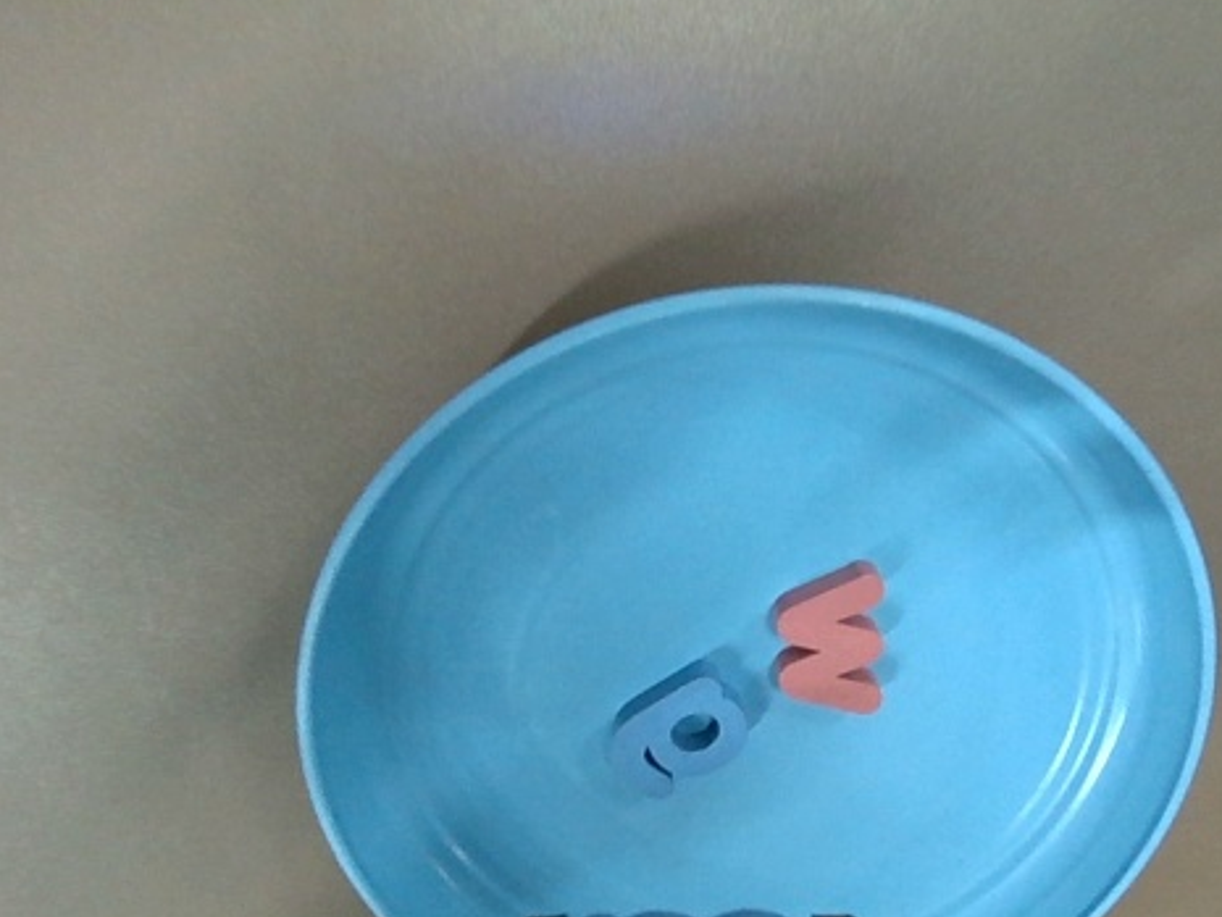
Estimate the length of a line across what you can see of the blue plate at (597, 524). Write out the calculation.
True size ≈ 18.8 cm
Opposite edges: (309, 625), (1212, 667)
Size in pixels = sqrt((1212 - 309)^2 + (667 - 625)^2) = 904 px
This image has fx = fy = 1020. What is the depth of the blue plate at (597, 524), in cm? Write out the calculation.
Depth = focal length * true size / size in pixels = 1020 * 18.8 / 904 = 21.2 cm
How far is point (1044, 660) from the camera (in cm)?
23.8
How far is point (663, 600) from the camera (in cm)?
22.6
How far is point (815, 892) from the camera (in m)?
0.263
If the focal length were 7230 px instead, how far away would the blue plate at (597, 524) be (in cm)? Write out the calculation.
Depth = focal length * true size / size in pixels = 7230 * 18.8 / 904 = 150.4 cm
